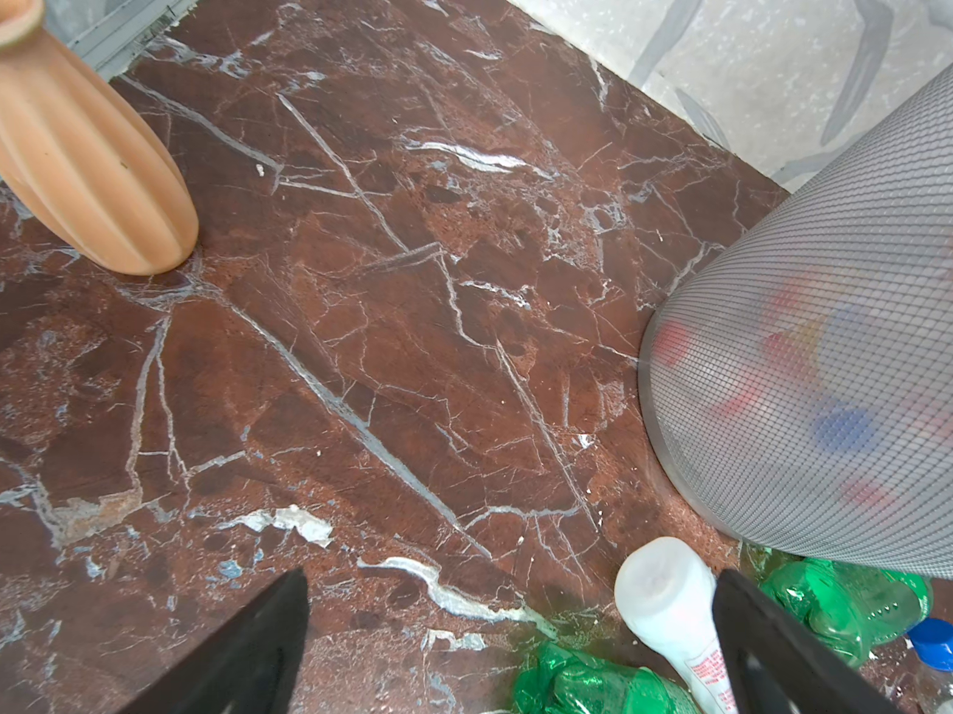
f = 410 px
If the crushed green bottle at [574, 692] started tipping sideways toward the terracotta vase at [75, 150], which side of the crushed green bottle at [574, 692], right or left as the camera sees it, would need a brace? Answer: left
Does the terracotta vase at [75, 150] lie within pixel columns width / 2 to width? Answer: no
